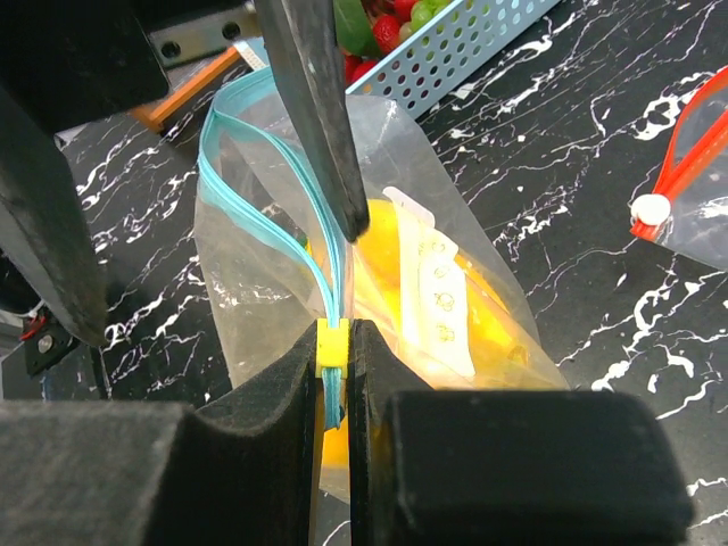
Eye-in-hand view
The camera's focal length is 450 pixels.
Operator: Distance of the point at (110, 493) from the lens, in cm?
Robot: 3.1 centimeters
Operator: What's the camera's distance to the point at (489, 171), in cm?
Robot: 36.8 centimeters
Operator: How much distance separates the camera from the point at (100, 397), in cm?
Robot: 43.9 centimeters
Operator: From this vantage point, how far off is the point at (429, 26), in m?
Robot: 0.340 meters
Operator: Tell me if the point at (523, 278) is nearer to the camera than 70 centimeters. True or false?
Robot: true
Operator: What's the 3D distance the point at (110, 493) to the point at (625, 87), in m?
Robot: 0.425 meters
